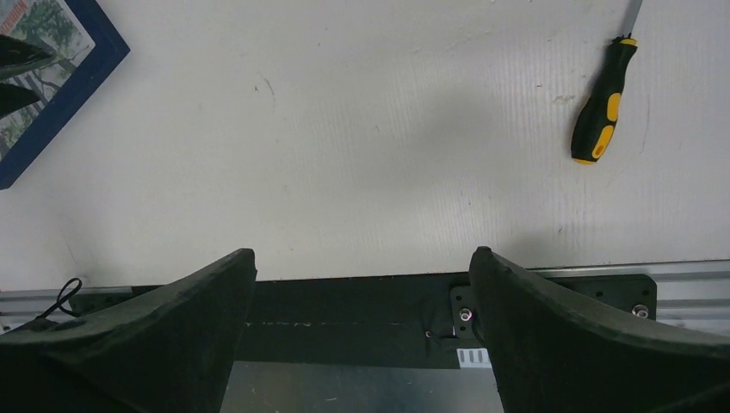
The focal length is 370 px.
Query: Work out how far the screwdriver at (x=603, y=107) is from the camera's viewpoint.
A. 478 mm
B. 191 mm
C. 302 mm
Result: C
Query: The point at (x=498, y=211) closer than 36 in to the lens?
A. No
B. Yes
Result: B
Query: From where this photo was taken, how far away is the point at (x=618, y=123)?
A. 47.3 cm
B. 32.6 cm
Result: B
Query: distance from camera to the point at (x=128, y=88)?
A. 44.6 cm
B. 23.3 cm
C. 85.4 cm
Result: A
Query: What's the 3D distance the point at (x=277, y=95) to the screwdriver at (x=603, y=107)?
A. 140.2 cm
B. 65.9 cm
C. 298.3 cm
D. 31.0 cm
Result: D
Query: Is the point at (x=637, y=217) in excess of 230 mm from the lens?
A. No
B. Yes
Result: B
